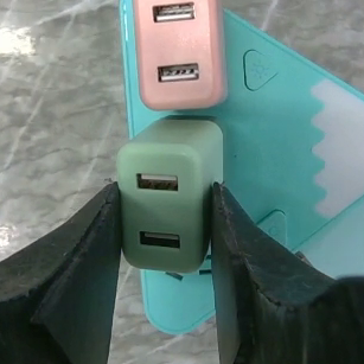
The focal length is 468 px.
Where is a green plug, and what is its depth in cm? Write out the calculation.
Pixel: (171, 169)
Endpoints: (121, 196), (209, 196)
Apparent span = 209 - 121 = 88 px
Physical span ≈ 2.6 cm
Distance from the camera = focal length × physical span / apparent span = 468 × 2.6 / 88 = 13.8 cm
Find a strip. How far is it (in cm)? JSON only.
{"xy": [267, 125], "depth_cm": 17.7}
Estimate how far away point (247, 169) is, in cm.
17.8
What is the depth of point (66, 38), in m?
0.210
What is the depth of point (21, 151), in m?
0.211
